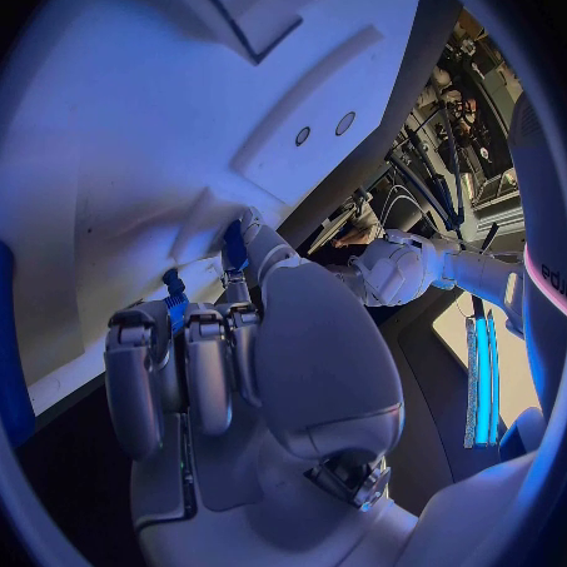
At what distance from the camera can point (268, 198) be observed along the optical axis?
0.469 ft

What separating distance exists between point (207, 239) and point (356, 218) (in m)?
1.667

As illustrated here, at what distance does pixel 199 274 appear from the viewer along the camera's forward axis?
0.541 ft

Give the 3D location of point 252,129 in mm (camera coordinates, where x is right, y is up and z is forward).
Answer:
(-15, 64, 73)

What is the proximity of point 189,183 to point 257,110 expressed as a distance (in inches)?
1.74

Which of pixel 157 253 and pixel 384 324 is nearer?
pixel 157 253

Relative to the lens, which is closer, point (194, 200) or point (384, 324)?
point (194, 200)

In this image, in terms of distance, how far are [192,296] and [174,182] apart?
0.508 feet

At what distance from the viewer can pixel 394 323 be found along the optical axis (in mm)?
2459

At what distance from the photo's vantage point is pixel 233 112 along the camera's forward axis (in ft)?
0.190

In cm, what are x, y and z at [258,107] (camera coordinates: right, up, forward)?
(-1.1, 6.8, 6.4)

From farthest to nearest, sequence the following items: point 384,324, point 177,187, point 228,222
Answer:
point 384,324, point 228,222, point 177,187

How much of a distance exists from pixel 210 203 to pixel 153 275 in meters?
0.063

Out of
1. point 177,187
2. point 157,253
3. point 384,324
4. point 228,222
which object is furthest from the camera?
point 384,324

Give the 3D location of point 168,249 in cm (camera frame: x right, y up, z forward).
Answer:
(-7.6, 1.8, 9.4)

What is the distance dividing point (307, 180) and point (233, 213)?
0.089 meters

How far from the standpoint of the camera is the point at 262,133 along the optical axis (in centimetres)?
7.6

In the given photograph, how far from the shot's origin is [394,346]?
6.963 feet

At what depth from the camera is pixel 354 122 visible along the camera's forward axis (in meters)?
0.117

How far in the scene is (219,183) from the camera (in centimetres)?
8.7

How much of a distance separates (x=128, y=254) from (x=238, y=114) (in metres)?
0.080

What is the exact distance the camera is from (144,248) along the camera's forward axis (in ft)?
0.245

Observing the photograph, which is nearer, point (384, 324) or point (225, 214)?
point (225, 214)
